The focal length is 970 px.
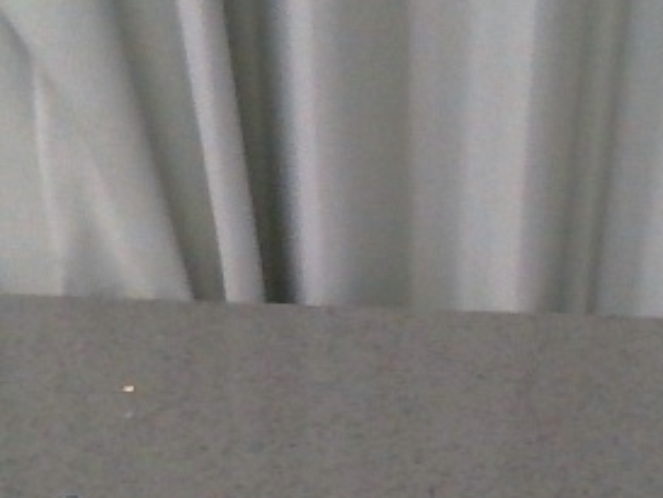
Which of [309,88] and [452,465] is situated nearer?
[452,465]

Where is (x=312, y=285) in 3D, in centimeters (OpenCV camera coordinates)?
(-1.3, 2.7, 70.9)

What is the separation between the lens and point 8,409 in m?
0.565

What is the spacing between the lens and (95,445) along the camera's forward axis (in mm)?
532

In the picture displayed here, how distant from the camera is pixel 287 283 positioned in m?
0.722

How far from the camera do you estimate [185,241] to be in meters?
0.697

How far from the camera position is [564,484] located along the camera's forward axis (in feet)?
1.615

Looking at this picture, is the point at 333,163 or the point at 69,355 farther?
the point at 333,163

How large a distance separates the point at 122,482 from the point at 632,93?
409 mm

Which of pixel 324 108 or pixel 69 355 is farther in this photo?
pixel 324 108

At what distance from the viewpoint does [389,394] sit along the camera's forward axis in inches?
21.92

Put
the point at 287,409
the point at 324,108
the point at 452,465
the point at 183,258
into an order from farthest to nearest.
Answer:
the point at 183,258
the point at 324,108
the point at 287,409
the point at 452,465

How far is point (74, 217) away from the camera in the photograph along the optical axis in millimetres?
680

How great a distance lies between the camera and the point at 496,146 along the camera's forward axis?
0.655 meters

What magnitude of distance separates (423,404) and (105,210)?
0.878ft

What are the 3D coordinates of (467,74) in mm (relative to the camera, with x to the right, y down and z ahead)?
(91, -116, 647)

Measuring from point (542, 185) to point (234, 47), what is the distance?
0.226 metres

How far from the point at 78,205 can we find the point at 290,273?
0.155 metres

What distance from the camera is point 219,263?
70.6 cm

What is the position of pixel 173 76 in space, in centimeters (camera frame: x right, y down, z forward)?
(-10.5, -11.5, 66.2)

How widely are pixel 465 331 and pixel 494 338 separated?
0.019 m

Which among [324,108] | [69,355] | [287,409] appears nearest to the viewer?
[287,409]

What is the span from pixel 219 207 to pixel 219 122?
0.063 m
